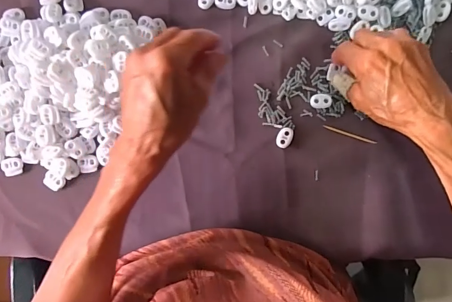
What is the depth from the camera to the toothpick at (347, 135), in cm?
40.4
